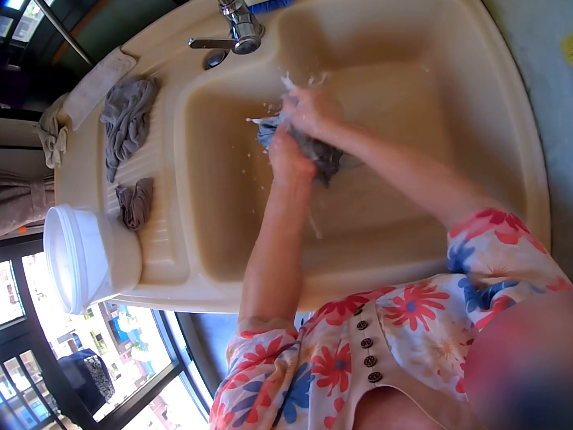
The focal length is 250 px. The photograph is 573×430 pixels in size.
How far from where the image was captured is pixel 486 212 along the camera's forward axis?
0.18 metres

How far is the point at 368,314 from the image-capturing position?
23.0 cm

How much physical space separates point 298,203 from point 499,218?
9.75 inches

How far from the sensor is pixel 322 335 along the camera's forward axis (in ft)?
0.76

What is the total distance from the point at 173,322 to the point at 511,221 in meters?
1.70

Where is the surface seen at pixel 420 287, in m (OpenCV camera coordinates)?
(0.135, 0.075, 0.216)

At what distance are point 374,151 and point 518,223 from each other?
196 mm

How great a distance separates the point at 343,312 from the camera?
0.920ft

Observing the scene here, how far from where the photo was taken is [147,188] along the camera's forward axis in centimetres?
42.2

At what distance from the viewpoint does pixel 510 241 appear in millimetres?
145

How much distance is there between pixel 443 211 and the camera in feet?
0.79

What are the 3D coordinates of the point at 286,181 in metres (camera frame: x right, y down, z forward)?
(-0.001, -0.045, 0.332)

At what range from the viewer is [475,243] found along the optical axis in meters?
0.17

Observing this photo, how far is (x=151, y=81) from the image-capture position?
414mm

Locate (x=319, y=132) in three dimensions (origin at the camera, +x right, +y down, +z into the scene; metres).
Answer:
(0.045, -0.118, 0.335)

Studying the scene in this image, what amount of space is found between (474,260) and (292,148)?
26.9cm
